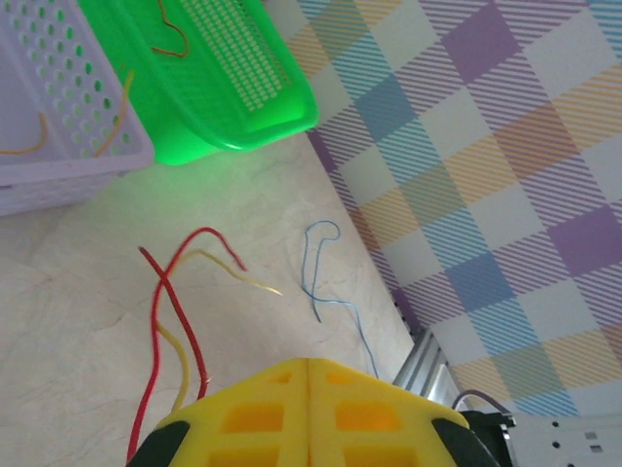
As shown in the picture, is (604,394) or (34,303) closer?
(34,303)

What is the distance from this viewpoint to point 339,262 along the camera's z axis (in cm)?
57.0

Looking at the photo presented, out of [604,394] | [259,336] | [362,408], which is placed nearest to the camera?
[362,408]

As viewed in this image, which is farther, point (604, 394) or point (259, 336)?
point (604, 394)

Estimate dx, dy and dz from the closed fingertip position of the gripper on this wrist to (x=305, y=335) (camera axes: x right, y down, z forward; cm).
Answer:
(-0.1, 8.1, 34.8)

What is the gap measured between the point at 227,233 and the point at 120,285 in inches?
5.44

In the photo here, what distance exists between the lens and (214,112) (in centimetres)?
47.8

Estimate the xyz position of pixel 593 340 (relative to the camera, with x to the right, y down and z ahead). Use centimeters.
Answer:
(46.1, 16.8, 60.4)

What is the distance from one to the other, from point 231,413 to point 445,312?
70.2 cm

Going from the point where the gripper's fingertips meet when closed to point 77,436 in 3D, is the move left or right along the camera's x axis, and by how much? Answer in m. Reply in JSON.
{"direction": "left", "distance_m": 0.142}

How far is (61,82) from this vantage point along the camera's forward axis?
288 mm

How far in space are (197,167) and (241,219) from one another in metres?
0.075

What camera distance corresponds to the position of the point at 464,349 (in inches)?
27.80

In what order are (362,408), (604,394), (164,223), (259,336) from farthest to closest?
1. (604,394)
2. (259,336)
3. (164,223)
4. (362,408)

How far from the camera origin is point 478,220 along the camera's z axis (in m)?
0.647

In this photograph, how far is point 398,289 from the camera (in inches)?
29.14

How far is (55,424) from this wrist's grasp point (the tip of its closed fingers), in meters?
0.219

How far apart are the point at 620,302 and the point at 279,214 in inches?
21.08

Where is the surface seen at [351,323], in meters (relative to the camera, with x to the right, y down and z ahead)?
(0.063, 0.122, 0.525)

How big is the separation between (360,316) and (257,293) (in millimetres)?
199

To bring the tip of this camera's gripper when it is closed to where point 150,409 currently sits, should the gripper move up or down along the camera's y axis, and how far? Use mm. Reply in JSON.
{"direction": "down", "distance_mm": 91}

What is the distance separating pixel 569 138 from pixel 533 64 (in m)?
0.123

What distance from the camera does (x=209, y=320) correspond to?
34.6 centimetres

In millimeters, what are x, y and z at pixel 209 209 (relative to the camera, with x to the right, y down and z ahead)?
(-102, -27, 406)

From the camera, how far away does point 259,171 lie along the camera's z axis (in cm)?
51.1

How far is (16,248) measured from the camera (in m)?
0.251
